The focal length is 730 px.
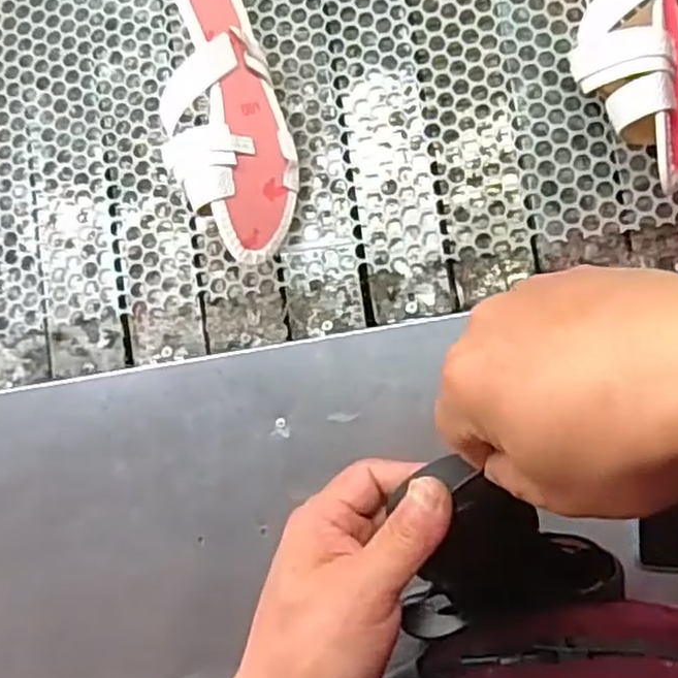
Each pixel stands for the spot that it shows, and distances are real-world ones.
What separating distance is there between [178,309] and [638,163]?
373 millimetres

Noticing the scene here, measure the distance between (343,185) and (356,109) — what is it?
0.204 ft

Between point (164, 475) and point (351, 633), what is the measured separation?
29.6cm

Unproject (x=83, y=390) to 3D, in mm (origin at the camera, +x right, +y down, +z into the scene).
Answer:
(-196, 39, 560)

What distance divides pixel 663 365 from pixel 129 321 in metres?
0.467

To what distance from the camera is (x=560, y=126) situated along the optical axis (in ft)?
1.779

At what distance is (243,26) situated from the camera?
537mm

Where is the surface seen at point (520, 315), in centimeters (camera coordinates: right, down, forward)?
(6.0, -0.8, 24.0)

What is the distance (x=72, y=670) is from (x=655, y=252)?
54.1 cm

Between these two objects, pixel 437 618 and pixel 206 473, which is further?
pixel 206 473

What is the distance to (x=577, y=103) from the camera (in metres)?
0.541

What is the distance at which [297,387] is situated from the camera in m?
0.548

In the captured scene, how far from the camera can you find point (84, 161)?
59.9cm

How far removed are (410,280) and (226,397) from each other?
167 millimetres

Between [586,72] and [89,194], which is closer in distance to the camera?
[586,72]

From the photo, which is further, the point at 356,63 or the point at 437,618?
the point at 356,63

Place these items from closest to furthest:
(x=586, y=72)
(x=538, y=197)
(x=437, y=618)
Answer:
(x=437, y=618) → (x=586, y=72) → (x=538, y=197)

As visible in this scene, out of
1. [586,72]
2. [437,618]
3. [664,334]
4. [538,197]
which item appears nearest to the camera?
[664,334]

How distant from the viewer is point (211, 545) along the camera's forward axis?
549mm

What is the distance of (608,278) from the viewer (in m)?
0.243

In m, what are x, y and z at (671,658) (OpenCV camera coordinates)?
(0.144, 0.138, 0.323)

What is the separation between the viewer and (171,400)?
1.828 feet

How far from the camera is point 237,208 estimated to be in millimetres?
520
